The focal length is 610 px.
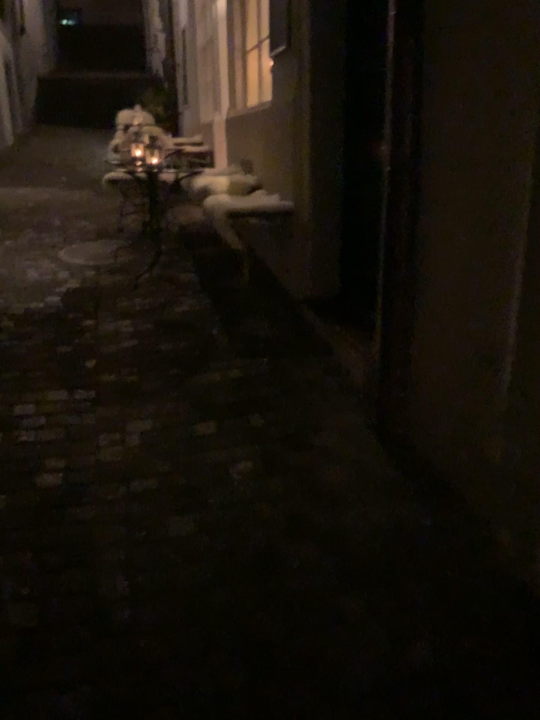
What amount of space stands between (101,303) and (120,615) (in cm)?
251

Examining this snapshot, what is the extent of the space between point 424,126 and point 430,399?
0.89 metres

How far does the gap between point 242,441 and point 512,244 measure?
123 cm

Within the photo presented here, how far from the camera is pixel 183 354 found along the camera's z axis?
3.07m

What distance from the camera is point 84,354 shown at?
3094mm

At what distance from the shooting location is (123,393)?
2.71 metres

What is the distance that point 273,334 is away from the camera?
321 centimetres

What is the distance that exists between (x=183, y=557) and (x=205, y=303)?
83.9 inches

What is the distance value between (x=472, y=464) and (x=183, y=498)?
94 centimetres

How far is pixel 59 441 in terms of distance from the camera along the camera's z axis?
2344 millimetres

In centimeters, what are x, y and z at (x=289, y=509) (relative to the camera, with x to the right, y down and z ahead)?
(7, 51, 196)

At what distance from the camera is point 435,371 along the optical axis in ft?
6.55

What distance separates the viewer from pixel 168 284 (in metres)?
4.10

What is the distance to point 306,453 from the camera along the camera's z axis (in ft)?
7.34

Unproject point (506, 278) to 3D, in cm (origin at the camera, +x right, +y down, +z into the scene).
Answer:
(61, -19, 156)

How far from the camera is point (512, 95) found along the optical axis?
1476 mm

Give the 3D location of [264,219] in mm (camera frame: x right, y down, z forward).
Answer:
(-29, -860, 3926)
